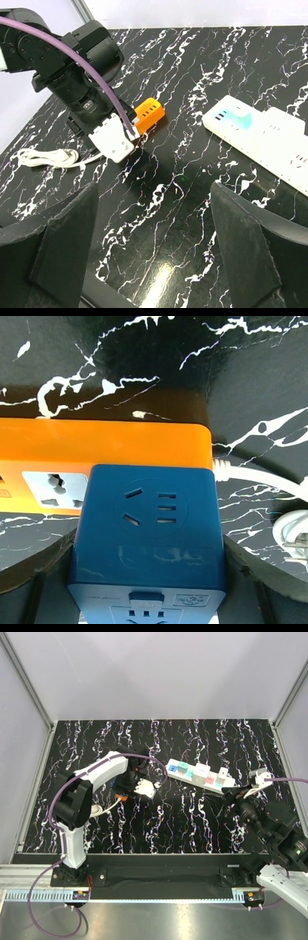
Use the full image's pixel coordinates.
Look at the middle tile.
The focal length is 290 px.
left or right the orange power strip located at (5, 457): Left.
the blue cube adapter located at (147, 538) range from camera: 0.11 m.
